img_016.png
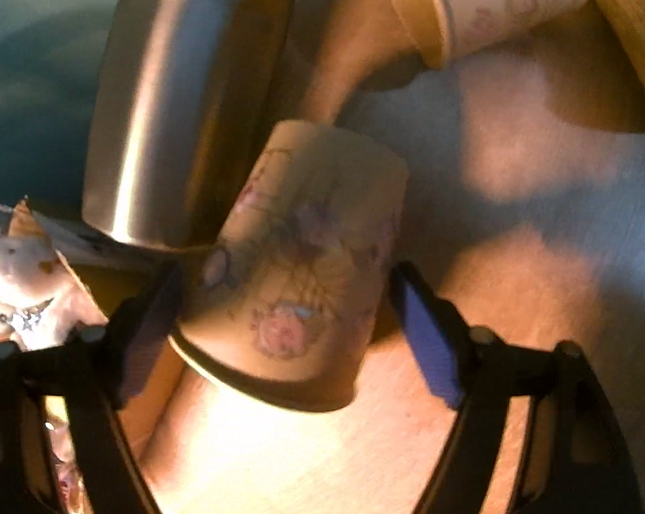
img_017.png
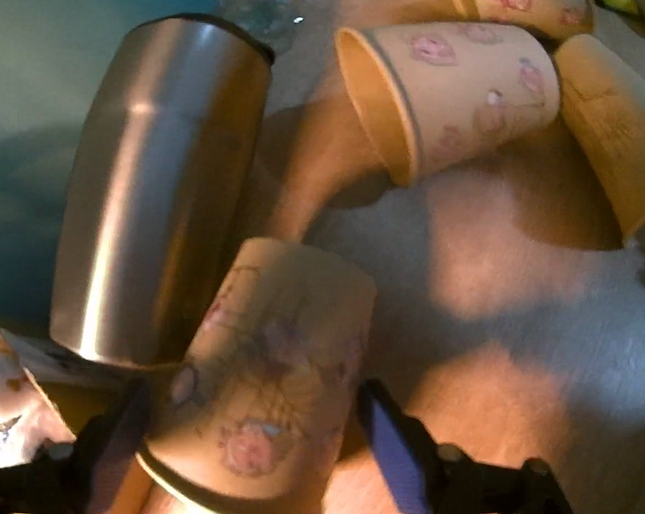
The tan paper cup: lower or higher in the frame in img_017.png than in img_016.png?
Lower
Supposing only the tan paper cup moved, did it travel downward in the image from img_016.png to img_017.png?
Yes
